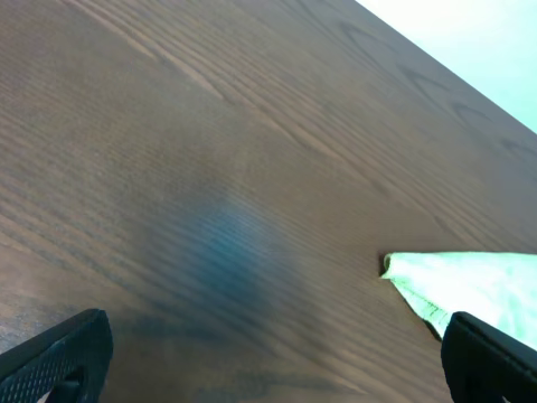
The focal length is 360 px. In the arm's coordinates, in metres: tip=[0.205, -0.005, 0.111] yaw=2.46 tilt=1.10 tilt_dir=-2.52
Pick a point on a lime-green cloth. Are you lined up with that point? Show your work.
Lime-green cloth: at (528, 292)
Going straight down, the gripper lands at: (159, 382)
Error right in the image ≈ 0.360 m
Error up in the image ≈ 0.107 m
Image right, in the arm's axes = (cos(yaw), sin(yaw)) = (cos(2.46), sin(2.46)) = (-0.777, 0.630)
Image up, in the arm's axes = (-sin(yaw), cos(yaw)) = (-0.630, -0.777)
Move = error right × image right + error up × image up = 0.360 × (-0.777, 0.630) + 0.107 × (-0.630, -0.777) = (-0.347, 0.144) m
Target = tip + move = (0.205, -0.005) + (-0.347, 0.144) = (-0.142, 0.139) m
Distance to move = √((-0.347)² + 0.144²) = 0.376 m
Lined up (within 0.02 m)? 0.376 ≥ 0.02, so no
